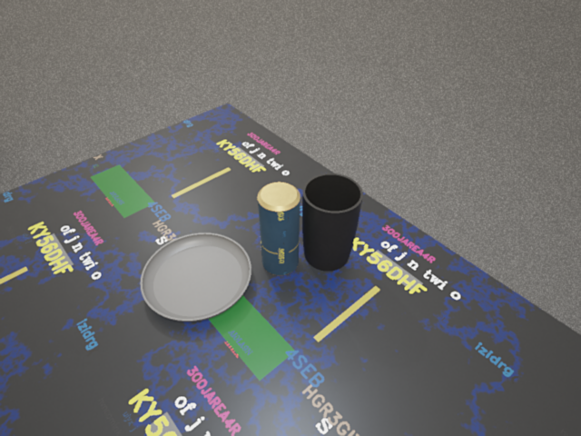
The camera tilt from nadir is 45 deg.
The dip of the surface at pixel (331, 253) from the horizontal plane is 87 deg.
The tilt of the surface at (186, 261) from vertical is 90 deg.
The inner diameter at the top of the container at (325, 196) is 2.8 inches.
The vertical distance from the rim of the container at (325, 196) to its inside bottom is 4.5 inches.
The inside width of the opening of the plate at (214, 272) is 5.7 inches.
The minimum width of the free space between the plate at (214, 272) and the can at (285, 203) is 0.7 inches.
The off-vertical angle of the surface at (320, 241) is 2 deg.
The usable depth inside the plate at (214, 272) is 0.5 inches.
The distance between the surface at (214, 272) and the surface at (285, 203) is 6.5 inches.
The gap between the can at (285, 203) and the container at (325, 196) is 0.2 inches.
